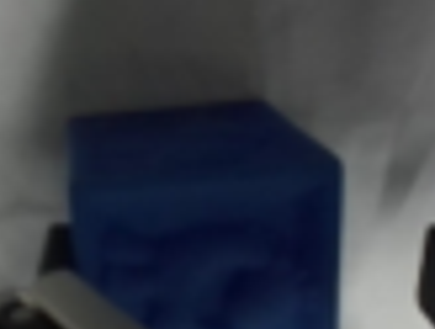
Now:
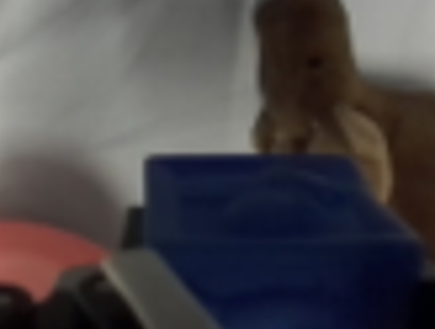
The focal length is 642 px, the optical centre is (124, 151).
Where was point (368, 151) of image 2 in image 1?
out of view
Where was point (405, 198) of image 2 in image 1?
out of view
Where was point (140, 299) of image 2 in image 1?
on the gripper
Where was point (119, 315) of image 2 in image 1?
on the gripper
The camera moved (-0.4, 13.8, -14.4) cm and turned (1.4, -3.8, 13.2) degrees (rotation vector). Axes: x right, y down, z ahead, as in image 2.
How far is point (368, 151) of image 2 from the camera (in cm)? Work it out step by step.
Match in image 1: out of view, so can't triangulate
Estimated depth: about 29.3 cm
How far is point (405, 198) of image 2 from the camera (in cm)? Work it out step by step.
Match in image 1: out of view, so can't triangulate
Estimated depth: about 32.2 cm
